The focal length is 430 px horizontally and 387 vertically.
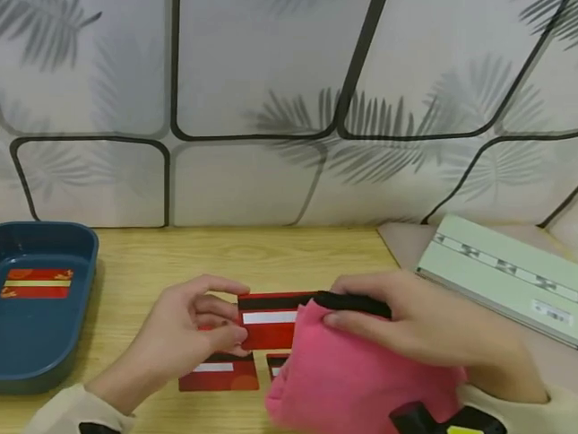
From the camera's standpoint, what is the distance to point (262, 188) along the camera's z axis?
0.588 metres

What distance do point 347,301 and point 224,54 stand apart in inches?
11.53

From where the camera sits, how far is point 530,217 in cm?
75.6

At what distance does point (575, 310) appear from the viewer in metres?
0.617

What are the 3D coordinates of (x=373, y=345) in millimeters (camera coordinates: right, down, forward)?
(60, 106, 342)

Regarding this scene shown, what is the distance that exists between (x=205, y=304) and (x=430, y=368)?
181 millimetres

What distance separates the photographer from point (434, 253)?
0.646 m

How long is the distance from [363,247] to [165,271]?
0.287 meters

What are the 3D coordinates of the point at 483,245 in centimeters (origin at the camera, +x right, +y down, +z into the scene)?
(26.0, 4.5, 68.4)

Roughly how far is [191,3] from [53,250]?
14.04 inches

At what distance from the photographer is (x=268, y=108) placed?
0.502m

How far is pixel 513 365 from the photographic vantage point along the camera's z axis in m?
0.331

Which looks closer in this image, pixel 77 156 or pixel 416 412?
pixel 416 412

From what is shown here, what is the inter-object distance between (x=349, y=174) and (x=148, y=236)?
293 mm

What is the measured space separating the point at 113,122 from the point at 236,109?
142mm

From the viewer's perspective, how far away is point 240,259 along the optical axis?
610mm

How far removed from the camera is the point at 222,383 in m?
0.455

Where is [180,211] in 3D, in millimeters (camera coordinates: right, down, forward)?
(-150, -9, 591)

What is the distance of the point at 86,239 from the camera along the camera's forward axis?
1.693 ft
